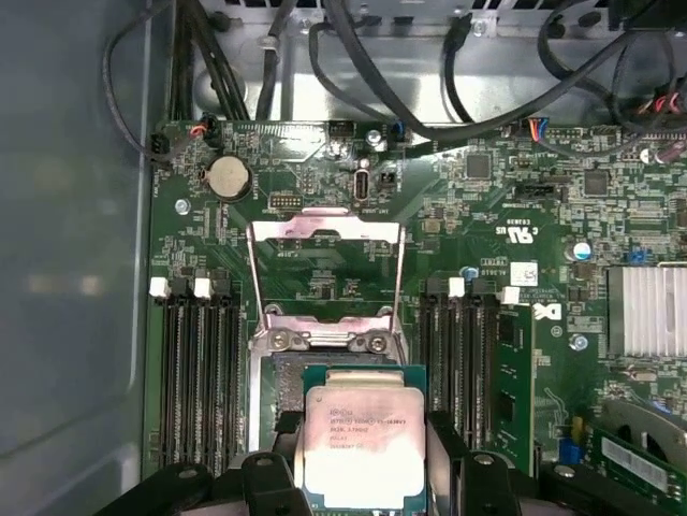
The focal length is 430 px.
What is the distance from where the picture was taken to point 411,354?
0.670 feet

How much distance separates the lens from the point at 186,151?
213mm

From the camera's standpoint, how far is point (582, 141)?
0.210 meters

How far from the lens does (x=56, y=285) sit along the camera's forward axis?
14.7cm

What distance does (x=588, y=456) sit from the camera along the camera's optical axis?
0.184m

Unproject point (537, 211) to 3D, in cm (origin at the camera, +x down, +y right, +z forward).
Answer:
(-2.5, 9.7, 20.9)

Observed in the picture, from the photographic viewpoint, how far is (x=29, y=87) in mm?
131

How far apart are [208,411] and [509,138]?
0.199 m

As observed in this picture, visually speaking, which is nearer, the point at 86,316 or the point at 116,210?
the point at 86,316

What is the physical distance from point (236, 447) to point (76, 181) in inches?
5.39

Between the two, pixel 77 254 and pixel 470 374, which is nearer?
pixel 77 254

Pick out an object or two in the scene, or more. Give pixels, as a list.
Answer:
- cpu cover (324, 226)

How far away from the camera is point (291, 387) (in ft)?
0.667

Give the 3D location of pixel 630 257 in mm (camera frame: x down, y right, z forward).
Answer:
(-3, 139, 202)

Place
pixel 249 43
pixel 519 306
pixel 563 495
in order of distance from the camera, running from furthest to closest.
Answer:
pixel 249 43 > pixel 519 306 > pixel 563 495

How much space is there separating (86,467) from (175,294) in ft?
0.251

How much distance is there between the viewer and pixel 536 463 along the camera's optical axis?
19.3cm

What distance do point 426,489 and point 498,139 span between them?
0.162 meters
